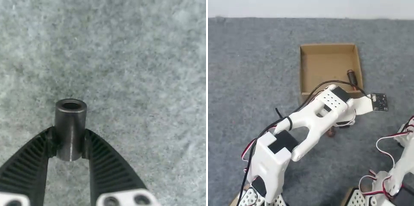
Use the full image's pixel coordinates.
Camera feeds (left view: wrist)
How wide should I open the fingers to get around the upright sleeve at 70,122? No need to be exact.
2 centimetres
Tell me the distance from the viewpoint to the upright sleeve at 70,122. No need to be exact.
11 centimetres
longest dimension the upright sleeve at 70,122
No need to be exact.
4 centimetres
